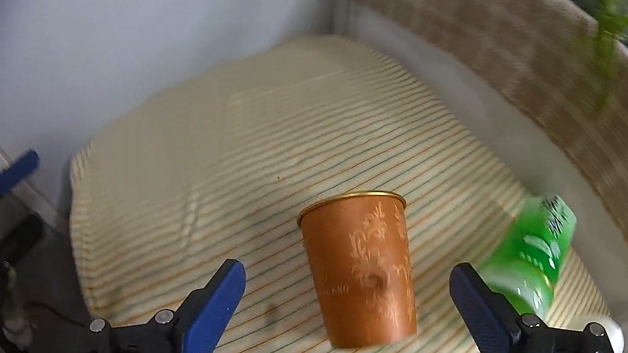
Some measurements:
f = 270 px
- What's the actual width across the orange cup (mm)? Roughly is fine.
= 56
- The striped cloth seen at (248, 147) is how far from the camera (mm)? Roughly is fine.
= 244
